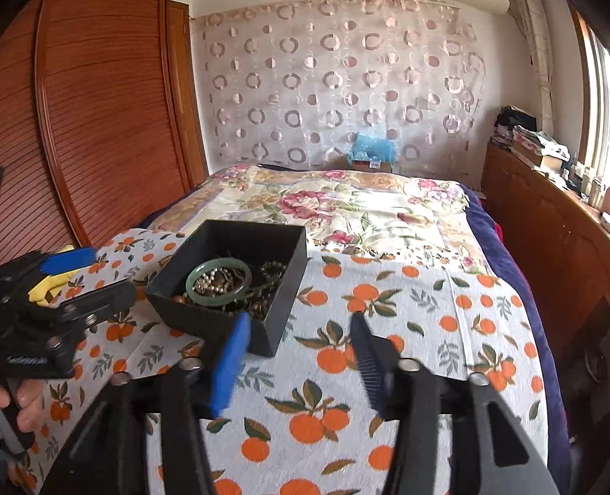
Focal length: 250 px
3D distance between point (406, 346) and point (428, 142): 1919mm
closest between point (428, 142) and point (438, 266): point (438, 266)
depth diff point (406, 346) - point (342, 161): -1758mm
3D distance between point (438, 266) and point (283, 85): 1760mm
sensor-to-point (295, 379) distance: 184mm
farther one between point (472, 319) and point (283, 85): point (283, 85)
